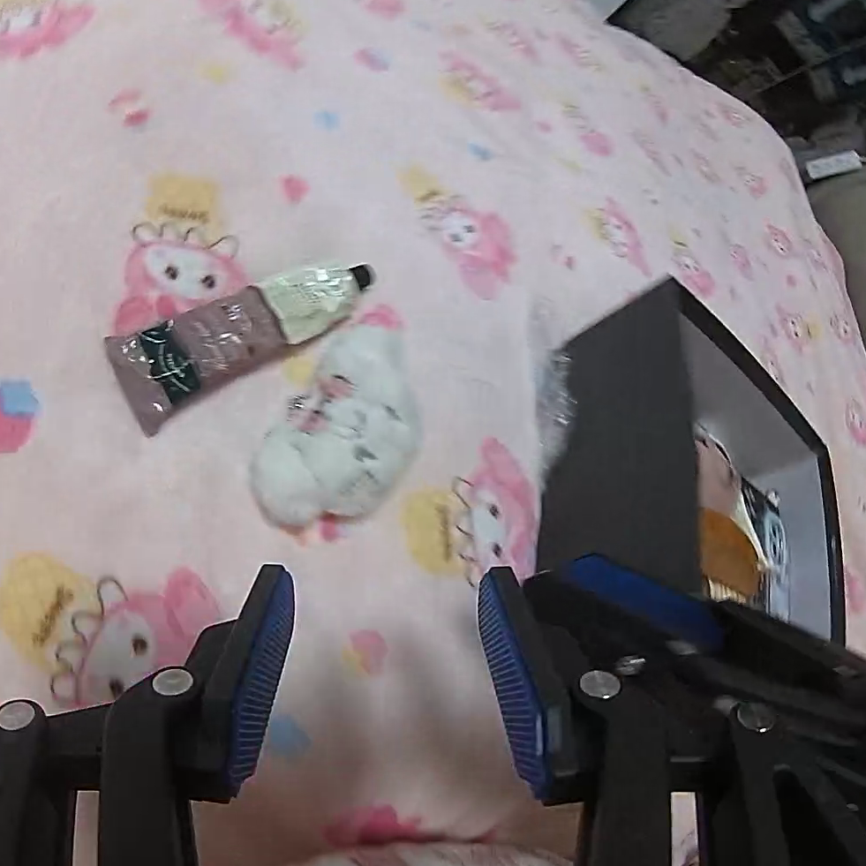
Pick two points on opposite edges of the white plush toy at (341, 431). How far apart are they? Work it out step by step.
True size ≈ 6.4 cm
Edge pixels: (293, 398), (404, 475)
Apparent size = √((404 − 293)² + (475 − 398)²) = 135 px
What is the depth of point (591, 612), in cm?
12.8
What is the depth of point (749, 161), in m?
0.800
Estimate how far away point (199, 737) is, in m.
0.070
